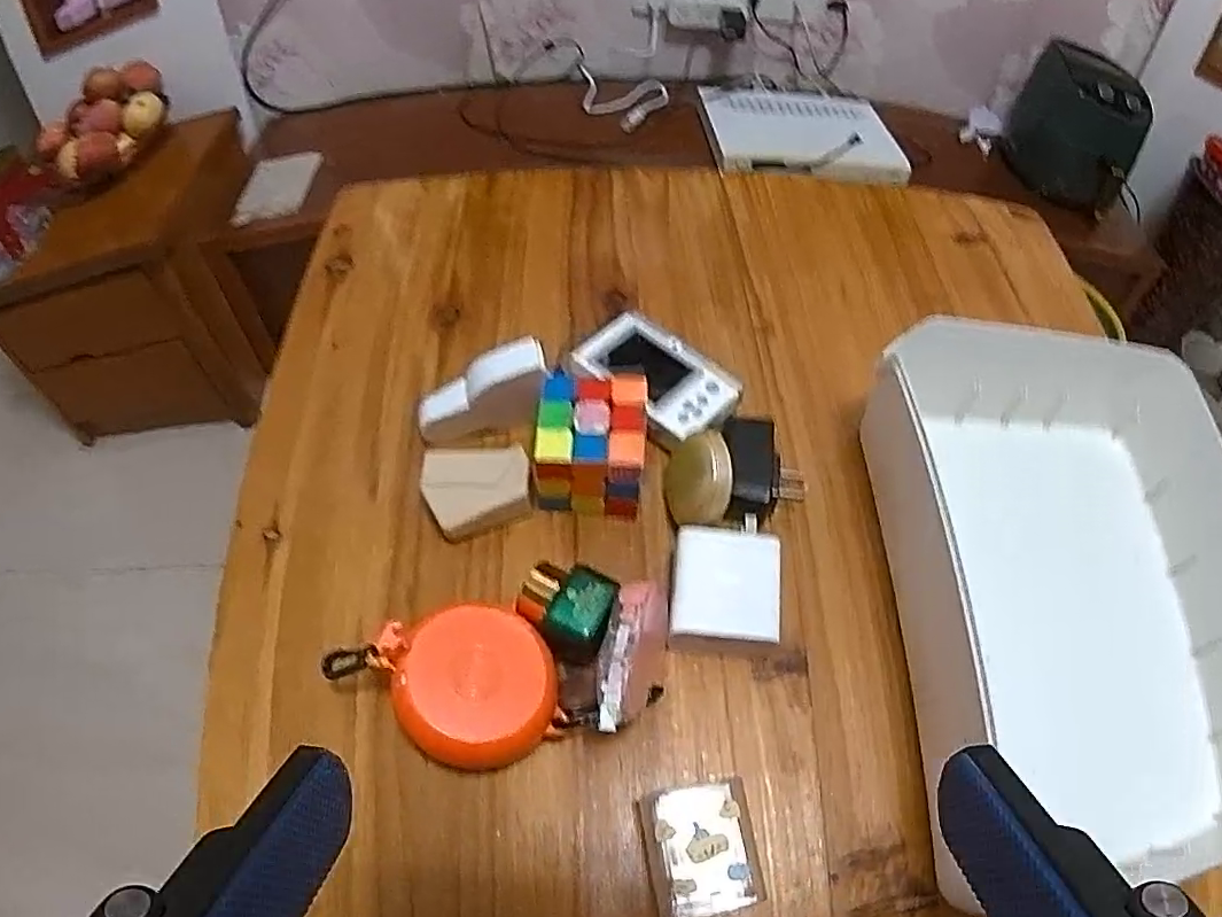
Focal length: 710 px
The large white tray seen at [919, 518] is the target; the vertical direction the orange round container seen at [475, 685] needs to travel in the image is up.
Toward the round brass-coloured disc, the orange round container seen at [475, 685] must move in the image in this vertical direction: up.
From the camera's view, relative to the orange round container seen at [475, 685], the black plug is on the right.
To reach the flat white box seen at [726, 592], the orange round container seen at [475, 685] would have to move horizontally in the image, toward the right.
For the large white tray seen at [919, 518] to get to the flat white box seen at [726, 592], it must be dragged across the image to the left.
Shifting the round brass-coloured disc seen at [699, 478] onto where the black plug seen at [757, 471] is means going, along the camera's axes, 3.4 centimetres right, 0.6 centimetres up and 2.3 centimetres forward.
